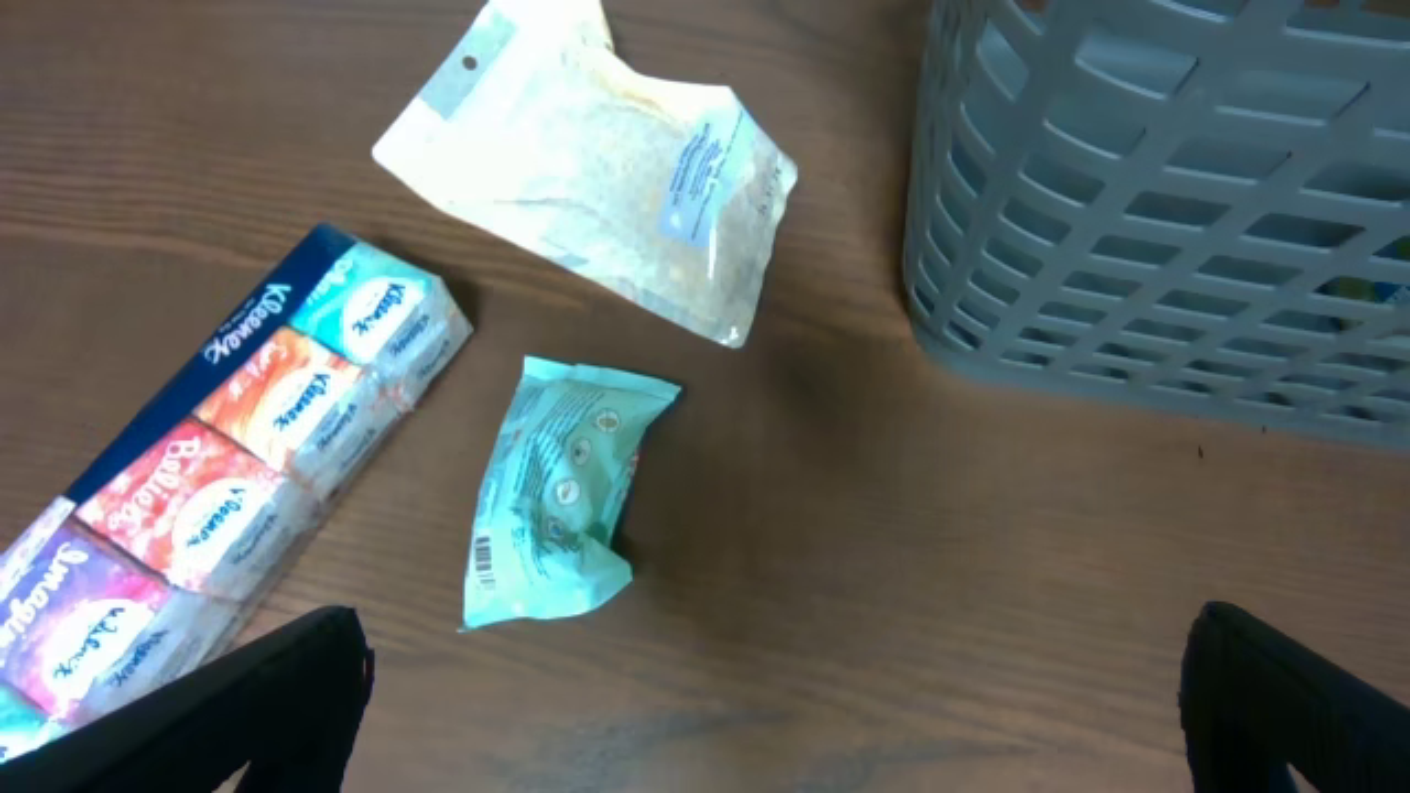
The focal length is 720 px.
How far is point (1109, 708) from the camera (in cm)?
30.3
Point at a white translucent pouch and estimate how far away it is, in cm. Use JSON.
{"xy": [613, 166], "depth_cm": 38.6}
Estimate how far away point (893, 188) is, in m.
0.417
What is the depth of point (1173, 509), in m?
0.337
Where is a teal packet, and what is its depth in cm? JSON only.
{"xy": [545, 571], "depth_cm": 28.5}
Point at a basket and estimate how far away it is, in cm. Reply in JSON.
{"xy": [1157, 221], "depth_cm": 21.1}
